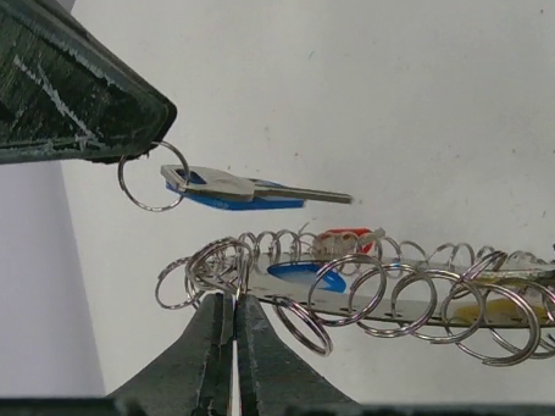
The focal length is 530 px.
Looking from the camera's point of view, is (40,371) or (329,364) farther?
(40,371)

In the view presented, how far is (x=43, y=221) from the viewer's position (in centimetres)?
75.6

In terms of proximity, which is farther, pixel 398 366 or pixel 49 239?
pixel 49 239

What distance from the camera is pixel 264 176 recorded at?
1.449 feet

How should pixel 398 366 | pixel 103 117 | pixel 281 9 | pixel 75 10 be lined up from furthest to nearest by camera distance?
pixel 75 10, pixel 281 9, pixel 398 366, pixel 103 117

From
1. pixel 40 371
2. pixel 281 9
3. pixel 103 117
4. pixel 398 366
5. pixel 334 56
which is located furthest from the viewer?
pixel 40 371

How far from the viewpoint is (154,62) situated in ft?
1.923

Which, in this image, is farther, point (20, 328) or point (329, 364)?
point (20, 328)

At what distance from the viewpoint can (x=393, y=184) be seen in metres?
0.343

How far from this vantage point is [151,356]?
0.611 meters

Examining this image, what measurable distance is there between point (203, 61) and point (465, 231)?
310 millimetres

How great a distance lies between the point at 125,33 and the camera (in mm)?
645

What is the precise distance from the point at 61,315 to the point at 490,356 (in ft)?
1.980

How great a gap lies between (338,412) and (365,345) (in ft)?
1.130

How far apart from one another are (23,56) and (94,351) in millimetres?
684

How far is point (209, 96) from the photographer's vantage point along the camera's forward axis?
19.79 inches

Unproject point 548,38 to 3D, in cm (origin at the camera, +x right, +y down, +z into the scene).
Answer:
(13.1, -8.2, 27.0)

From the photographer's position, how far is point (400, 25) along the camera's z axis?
337 millimetres

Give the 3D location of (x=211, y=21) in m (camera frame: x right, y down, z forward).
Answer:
(-0.062, -0.172, 0.498)

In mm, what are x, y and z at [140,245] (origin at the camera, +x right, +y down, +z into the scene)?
(-165, 46, 625)

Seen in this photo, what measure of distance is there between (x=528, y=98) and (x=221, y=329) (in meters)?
0.231

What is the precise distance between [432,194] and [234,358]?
0.795 feet

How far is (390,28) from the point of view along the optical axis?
34.3 cm
